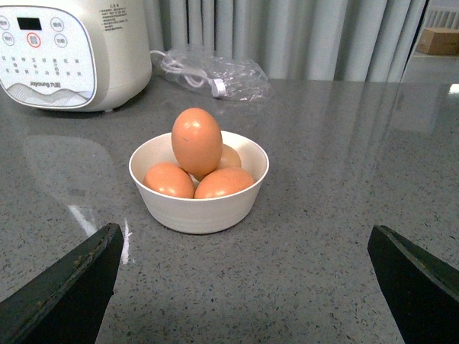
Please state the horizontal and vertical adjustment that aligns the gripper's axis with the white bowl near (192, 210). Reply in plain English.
The gripper should go 0.025 meters to the left and 0.069 meters down.
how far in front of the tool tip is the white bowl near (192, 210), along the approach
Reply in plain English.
Roughly 0.099 meters.
